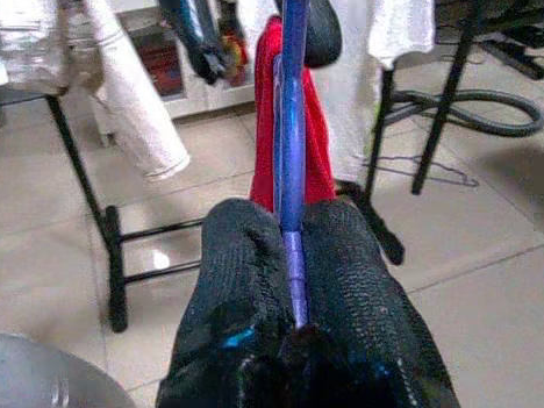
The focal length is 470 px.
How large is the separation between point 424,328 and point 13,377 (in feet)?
1.29

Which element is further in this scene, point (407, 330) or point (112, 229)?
point (112, 229)

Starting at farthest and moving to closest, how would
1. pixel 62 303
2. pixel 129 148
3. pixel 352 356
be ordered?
1. pixel 62 303
2. pixel 129 148
3. pixel 352 356

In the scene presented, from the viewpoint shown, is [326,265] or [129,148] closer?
[326,265]

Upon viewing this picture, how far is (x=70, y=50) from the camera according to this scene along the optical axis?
690mm

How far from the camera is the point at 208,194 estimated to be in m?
1.31

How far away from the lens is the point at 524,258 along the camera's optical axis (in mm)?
1116

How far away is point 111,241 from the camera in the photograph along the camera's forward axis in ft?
3.55

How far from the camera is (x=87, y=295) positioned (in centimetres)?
107.1

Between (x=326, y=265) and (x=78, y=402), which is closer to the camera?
(x=326, y=265)

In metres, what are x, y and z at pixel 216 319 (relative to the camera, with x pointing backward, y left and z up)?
(-0.063, 0.007, -0.015)

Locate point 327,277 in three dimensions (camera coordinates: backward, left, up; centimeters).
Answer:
(-7.2, -0.8, -1.1)

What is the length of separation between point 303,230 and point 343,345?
0.099ft

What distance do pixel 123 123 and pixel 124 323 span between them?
477 mm

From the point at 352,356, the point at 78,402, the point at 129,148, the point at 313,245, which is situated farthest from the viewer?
the point at 129,148

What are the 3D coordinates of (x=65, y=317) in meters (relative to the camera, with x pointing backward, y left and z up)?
(-1.029, 0.459, -0.253)

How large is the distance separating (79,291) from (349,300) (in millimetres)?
1133

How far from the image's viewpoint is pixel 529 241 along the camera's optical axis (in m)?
1.15

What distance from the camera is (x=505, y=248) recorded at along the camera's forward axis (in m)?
1.14

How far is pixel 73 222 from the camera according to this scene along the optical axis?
123.9cm

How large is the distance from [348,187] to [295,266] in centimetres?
117.7

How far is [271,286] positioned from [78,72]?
0.77 metres

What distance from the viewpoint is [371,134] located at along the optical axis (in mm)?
1009
